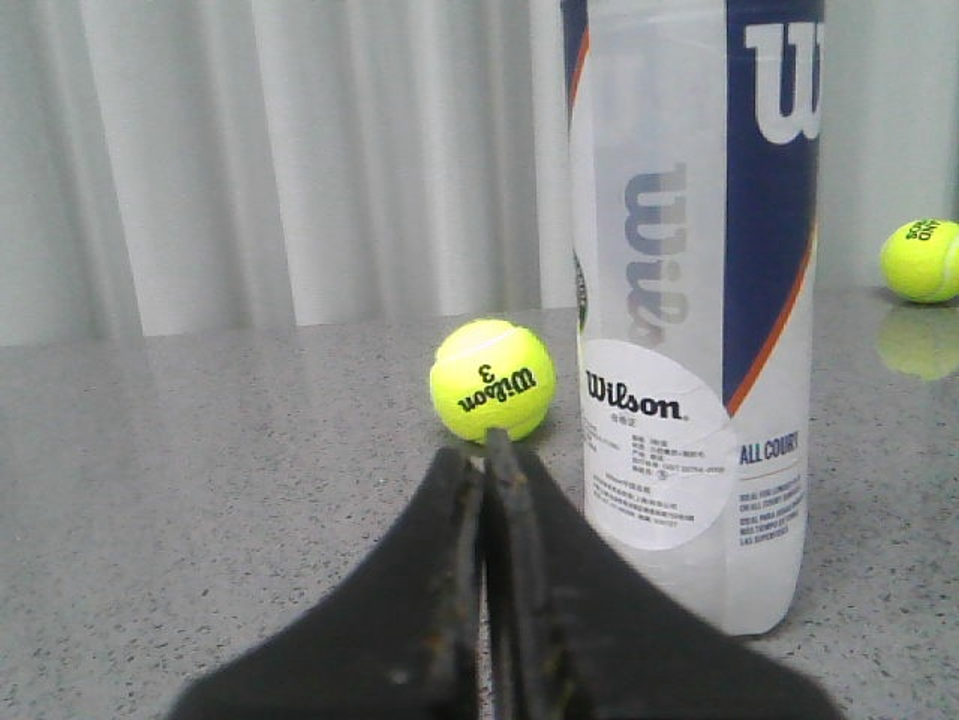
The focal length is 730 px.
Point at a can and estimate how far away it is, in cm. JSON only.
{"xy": [694, 96], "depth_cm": 19.5}
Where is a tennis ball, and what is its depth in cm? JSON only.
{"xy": [490, 374], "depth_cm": 37.5}
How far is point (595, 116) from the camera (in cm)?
21.1
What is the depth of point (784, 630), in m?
0.249
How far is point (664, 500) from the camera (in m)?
0.231
